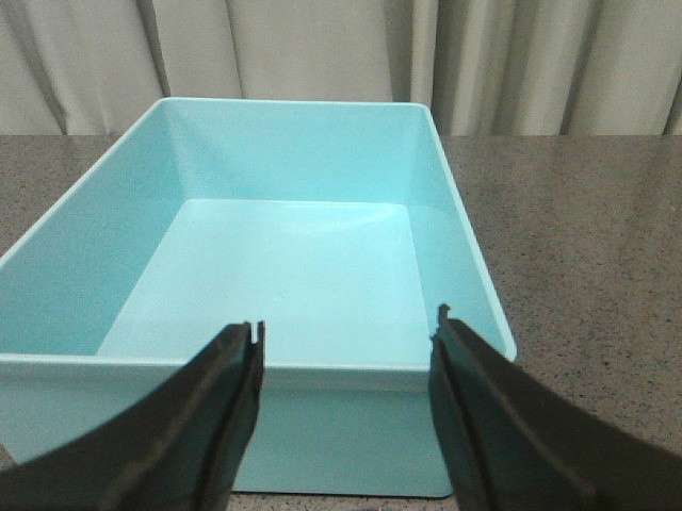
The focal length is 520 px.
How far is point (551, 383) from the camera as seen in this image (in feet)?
1.073

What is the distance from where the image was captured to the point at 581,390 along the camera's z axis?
1.060 feet

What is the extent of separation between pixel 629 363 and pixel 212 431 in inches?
13.10

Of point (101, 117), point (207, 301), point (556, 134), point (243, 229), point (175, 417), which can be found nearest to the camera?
point (175, 417)

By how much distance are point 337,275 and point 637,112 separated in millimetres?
498

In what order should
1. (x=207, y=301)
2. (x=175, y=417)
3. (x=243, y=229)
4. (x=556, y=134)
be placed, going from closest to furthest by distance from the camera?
1. (x=175, y=417)
2. (x=207, y=301)
3. (x=243, y=229)
4. (x=556, y=134)

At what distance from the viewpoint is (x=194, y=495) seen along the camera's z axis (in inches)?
3.10

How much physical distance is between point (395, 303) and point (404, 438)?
160 millimetres

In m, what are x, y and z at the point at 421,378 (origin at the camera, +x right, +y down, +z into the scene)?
(0.031, 0.057, 0.204)

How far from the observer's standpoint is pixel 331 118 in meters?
0.464

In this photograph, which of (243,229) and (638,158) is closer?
(243,229)

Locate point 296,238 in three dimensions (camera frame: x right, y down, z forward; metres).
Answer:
(-0.040, 0.006, 0.459)

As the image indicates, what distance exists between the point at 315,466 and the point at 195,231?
0.274 metres

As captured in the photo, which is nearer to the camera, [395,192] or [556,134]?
[395,192]

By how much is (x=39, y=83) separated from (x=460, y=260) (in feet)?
1.907

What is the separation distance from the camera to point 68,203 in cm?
31.2

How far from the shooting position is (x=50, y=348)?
29.1 centimetres

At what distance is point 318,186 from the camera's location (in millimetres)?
502

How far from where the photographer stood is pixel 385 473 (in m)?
0.249

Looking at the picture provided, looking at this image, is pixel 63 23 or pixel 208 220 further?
pixel 63 23

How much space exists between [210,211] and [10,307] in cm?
25.0

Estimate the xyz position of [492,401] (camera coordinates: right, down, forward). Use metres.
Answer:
(0.023, 0.026, 0.080)

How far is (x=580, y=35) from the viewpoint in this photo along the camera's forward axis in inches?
24.59
